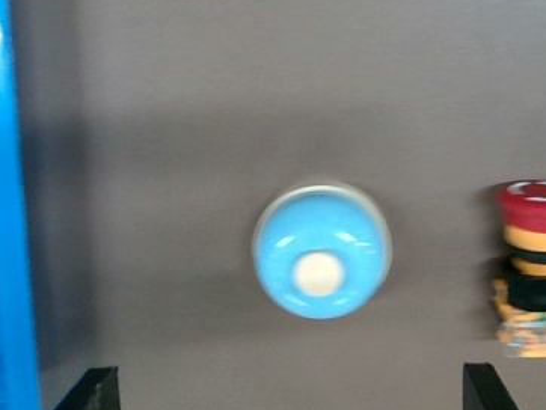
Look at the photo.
depth to pixel (383, 398): 0.306 meters
pixel (116, 281) distance from viewpoint: 0.306 meters
pixel (55, 267) camera range: 0.308 meters
d(pixel (55, 267), pixel (394, 118)): 0.185 meters
pixel (427, 56) observed depth: 0.260 meters
pixel (383, 398) / pixel (427, 56) distance: 0.175 meters
